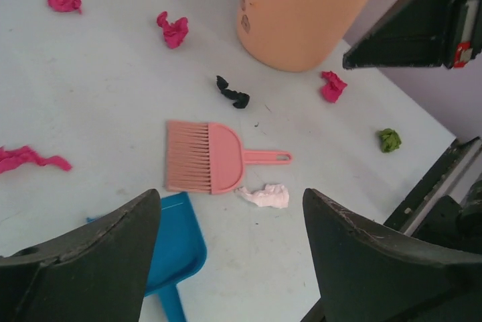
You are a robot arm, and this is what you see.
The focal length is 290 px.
### gripper has to go right for the blue dustpan?
1. Yes 2. No
2

### gripper has to go right for the handle at pixel (274, 157)?
1. Yes 2. No
1

### I need the approach-axis distance from the fingertips to the blue dustpan.
1. 0.125 m 2. 0.059 m 3. 0.267 m 4. 0.028 m
2

### How much further along its pointing direction must the tool tip go to reach the level of the handle at pixel (274, 157)?
1. 0.125 m 2. 0.647 m 3. 0.374 m 4. 0.216 m
4

